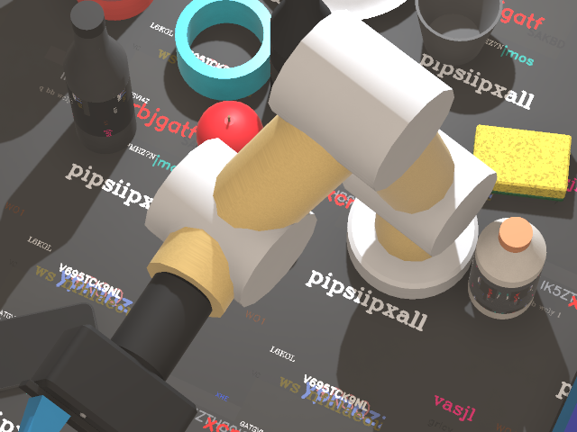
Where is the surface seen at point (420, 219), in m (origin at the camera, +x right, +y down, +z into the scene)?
(0.117, 0.003, 1.892)

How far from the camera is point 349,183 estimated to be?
192.7cm

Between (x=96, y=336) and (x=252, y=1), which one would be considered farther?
(x=252, y=1)

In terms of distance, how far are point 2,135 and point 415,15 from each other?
0.432m

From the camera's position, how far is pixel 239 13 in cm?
213.6

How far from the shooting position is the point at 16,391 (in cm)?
200.4

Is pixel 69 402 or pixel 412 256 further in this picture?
pixel 412 256

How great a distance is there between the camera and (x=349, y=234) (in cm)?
203.4

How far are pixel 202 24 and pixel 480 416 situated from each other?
0.486 meters

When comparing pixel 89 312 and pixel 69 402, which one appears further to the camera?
pixel 89 312

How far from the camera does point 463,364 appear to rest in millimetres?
2017

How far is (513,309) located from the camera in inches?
79.21

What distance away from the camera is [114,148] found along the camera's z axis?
2.092 metres

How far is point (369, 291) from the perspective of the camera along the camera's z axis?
2.046 meters

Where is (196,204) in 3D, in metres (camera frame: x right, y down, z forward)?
(-0.074, -0.009, 1.701)

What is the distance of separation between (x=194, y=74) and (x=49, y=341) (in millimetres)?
301

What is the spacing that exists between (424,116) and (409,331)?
19.30 inches
